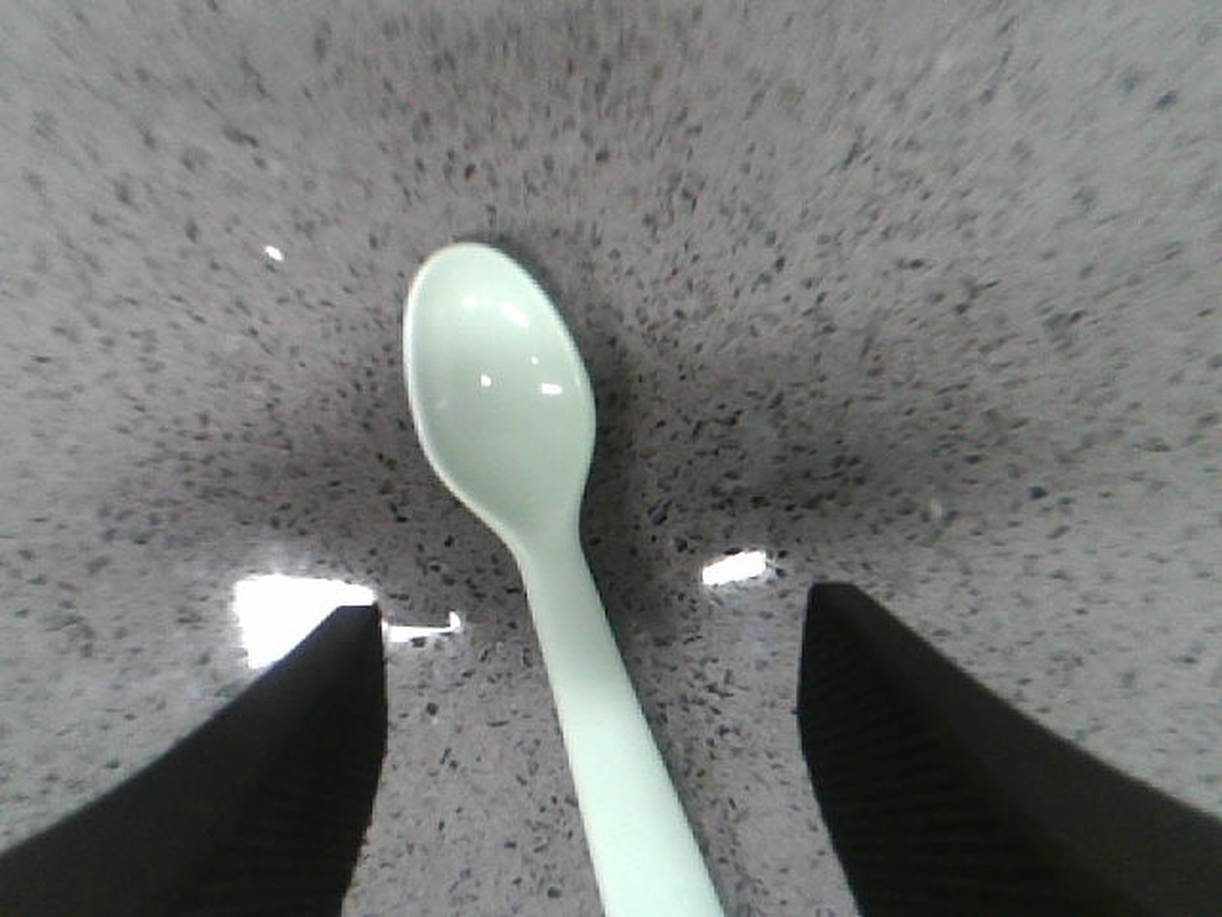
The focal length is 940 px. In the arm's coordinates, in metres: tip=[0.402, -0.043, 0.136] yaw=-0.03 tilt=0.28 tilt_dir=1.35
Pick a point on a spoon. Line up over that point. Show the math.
Spoon: pixel (506, 409)
Going straight down, the gripper lands at: (567, 547)
Gap right in the image ≈ -0.012 m
Gap up in the image ≈ 0.026 m
Image right, in the arm's axes = (cos(yaw), sin(yaw)) = (cos(-0.03), sin(-0.03)) = (1.000, -0.030)
Image up, in the arm's axes = (-sin(yaw), cos(yaw)) = (0.030, 1.000)
Move = gap right * image right + gap up * image up = -0.012 * (1.000, -0.030) + 0.026 * (0.030, 1.000) = (-0.011, 0.026) m
Goal = tip + move = (0.402, -0.043) + (-0.011, 0.026) = (0.391, -0.017) m
Length of the move = sqrt((-0.011)^2 + 0.026^2) = 0.028 m
Lined up already (within 0.02 m)? 0.028 >= 0.02, so no
